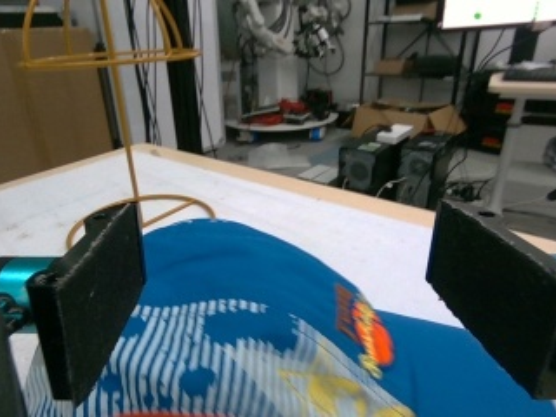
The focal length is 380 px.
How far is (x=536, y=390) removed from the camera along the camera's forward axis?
7.2 cm

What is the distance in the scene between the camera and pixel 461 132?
2650 millimetres

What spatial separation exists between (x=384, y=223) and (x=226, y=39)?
3.19 meters

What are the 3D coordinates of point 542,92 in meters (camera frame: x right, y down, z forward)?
(0.764, -0.336, 1.155)

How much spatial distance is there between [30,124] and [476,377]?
6.665 ft

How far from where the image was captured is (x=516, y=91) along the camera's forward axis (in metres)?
1.18

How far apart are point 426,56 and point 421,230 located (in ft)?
9.36

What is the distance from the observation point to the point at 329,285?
7.14 inches

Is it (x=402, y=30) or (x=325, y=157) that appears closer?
(x=325, y=157)

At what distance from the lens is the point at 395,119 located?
2568 millimetres

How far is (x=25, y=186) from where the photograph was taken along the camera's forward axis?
0.53m

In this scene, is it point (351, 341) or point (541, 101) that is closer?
point (351, 341)

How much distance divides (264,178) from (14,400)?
1.733 feet

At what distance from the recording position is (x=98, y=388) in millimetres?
125

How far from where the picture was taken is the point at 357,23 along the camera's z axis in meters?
3.27

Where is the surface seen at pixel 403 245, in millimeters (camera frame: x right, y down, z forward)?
(120, 36, 373)

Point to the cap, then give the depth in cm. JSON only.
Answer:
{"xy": [244, 346], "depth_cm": 13.2}

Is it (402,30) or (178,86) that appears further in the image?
(402,30)
